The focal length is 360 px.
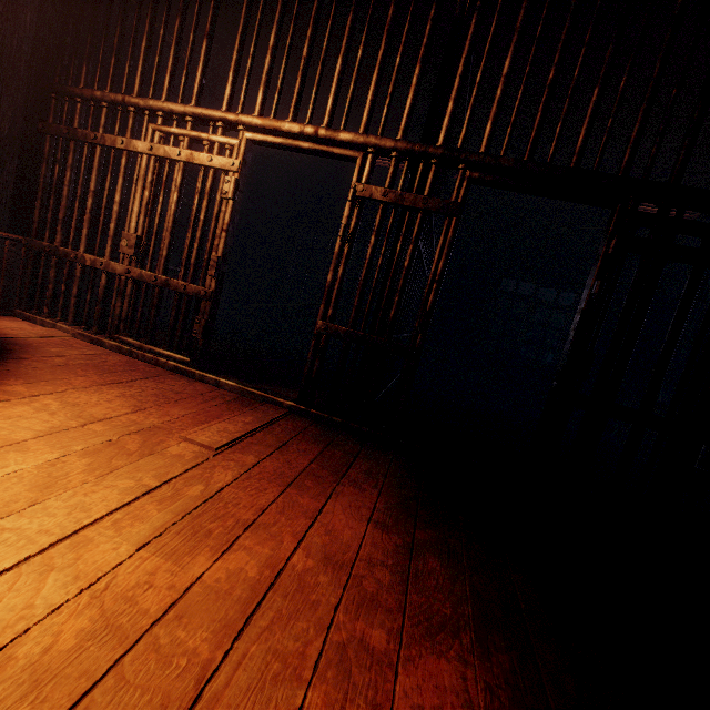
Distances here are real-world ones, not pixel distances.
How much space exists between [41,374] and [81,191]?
2212mm

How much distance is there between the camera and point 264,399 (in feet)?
10.6

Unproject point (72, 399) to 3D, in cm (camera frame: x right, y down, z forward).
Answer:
(-184, 29, 231)

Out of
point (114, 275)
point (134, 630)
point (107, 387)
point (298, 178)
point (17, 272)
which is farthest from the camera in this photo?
point (298, 178)

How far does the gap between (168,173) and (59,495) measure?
311 centimetres

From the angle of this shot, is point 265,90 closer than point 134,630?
No

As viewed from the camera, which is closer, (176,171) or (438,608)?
(438,608)

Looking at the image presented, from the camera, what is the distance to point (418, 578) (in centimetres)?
153

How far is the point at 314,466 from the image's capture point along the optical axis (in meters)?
2.30

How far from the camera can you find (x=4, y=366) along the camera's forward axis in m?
2.54

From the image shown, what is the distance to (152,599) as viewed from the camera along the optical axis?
1.12 meters

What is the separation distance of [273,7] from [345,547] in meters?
5.22

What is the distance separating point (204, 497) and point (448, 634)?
3.86 ft

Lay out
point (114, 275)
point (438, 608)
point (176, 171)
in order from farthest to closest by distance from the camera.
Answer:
point (114, 275) → point (176, 171) → point (438, 608)

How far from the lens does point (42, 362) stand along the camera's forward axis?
2.81m

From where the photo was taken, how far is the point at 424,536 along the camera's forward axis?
1.85 m

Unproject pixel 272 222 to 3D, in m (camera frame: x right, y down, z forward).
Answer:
(-1.72, -2.75, 7.38)

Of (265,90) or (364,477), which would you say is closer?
(364,477)

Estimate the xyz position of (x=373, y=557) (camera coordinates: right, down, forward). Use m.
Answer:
(0.08, 0.91, 1.59)

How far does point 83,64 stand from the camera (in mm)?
3539

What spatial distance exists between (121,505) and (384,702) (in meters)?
1.22

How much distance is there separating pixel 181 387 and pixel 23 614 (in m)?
2.23

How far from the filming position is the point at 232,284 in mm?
7676
